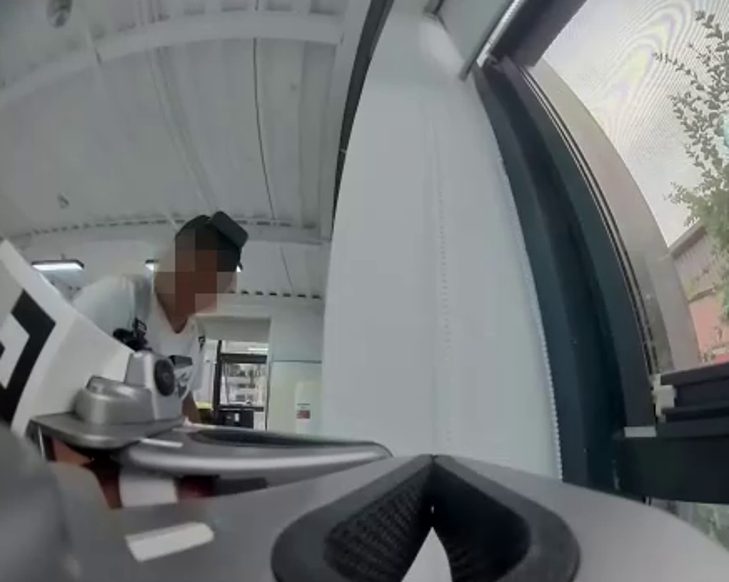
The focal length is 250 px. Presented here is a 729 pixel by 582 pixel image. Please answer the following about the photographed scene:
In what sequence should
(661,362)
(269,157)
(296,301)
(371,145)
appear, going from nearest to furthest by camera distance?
(661,362) < (371,145) < (269,157) < (296,301)

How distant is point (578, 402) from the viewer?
167 millimetres

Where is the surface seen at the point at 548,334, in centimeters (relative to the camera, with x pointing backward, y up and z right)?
(-21.8, -4.2, 19.4)

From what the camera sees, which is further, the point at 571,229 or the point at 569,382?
the point at 571,229

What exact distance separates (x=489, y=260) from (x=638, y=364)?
0.188 meters

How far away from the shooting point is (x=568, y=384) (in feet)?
0.598

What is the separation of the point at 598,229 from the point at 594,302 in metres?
0.085

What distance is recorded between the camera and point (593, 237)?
0.684 feet

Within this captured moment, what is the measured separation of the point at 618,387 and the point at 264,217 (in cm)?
288.2

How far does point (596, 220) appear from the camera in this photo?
0.206m

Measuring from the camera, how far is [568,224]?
252mm

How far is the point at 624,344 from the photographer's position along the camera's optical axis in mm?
154

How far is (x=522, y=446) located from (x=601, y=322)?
161mm

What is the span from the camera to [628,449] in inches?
4.83

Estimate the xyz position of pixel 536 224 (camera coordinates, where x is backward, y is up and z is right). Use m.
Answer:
(-0.263, 0.091, 0.205)

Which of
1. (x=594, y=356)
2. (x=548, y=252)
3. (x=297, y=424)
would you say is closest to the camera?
(x=594, y=356)

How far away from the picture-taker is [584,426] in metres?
0.155

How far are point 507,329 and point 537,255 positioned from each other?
10.7cm

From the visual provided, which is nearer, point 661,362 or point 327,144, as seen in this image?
point 661,362

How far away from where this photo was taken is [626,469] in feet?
0.383

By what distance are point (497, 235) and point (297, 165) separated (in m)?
2.101

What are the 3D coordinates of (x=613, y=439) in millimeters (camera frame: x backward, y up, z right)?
(-141, -142, 239)
